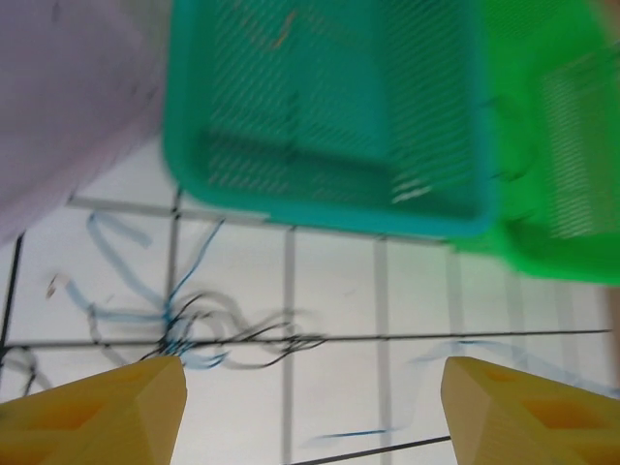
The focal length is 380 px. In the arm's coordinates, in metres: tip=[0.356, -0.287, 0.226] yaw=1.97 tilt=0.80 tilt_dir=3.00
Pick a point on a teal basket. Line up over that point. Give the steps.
Teal basket: pixel (324, 113)
Where the gripper would land: (174, 333)
Gap right in the image ≈ 0.129 m
Gap up in the image ≈ 0.210 m
Image right, in the arm's axes = (cos(yaw), sin(yaw)) = (cos(1.97), sin(1.97)) = (-0.389, 0.921)
Image up, in the arm's axes = (-sin(yaw), cos(yaw)) = (-0.921, -0.389)
Move = gap right * image right + gap up * image up = 0.129 * (-0.389, 0.921) + 0.210 * (-0.921, -0.389) = (-0.244, 0.037) m
Target = tip + move = (0.356, -0.287) + (-0.244, 0.037) = (0.112, -0.250) m
Distance to move = sqrt((-0.244)^2 + 0.037^2) = 0.247 m
Lined up already (within 0.02 m)? 0.247 >= 0.02, so no
